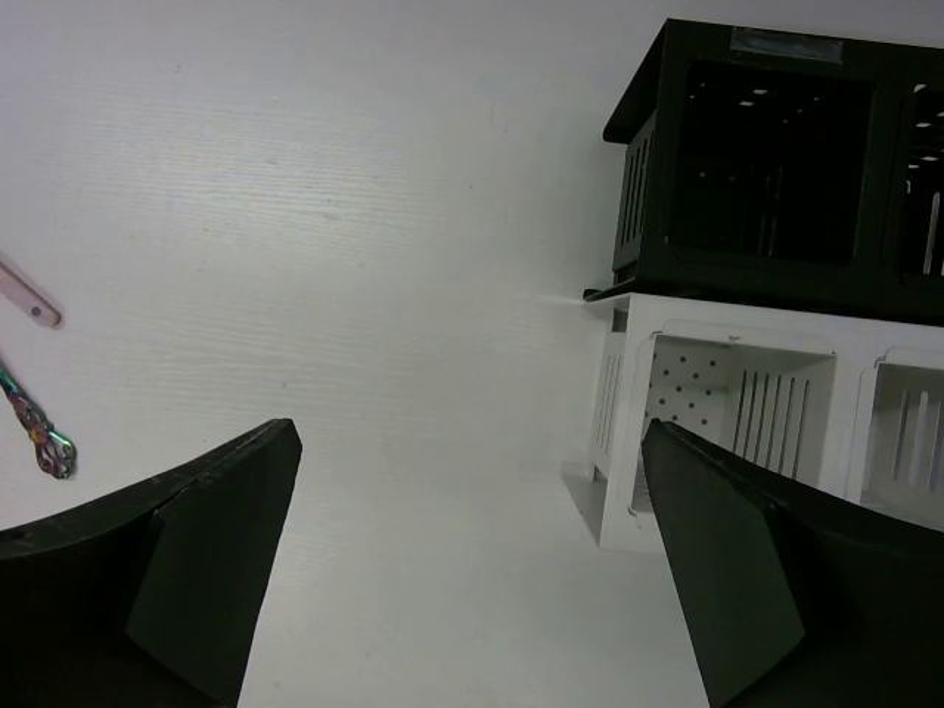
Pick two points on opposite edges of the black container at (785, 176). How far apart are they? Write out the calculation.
Actual size ~ 10.8 cm
Edges: (765, 303), (784, 32)
Size in the image = sqrt((784 - 765)**2 + (303 - 32)**2) = 272 px
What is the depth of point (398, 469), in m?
0.369
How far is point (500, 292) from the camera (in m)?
0.364
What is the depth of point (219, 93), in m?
0.365
